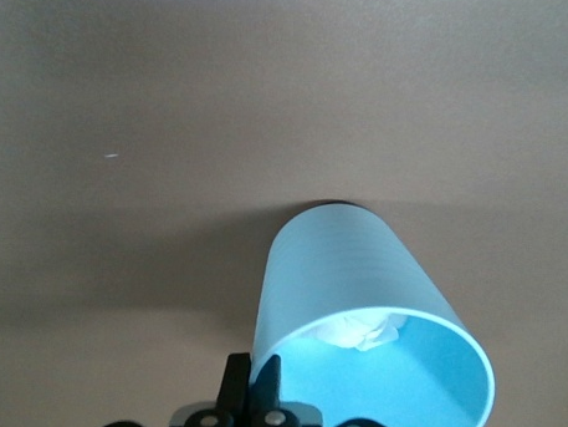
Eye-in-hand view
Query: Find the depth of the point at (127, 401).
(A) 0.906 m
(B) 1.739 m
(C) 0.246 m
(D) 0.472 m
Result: C
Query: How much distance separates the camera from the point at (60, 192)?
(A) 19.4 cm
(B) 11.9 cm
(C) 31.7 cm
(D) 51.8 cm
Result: A
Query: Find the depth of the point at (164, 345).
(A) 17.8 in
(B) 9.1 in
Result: B
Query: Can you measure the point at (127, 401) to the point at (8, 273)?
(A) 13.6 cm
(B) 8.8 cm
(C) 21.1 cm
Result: B
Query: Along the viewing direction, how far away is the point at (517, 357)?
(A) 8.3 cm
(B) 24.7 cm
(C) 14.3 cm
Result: B
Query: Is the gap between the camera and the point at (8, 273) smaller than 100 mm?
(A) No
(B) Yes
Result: A
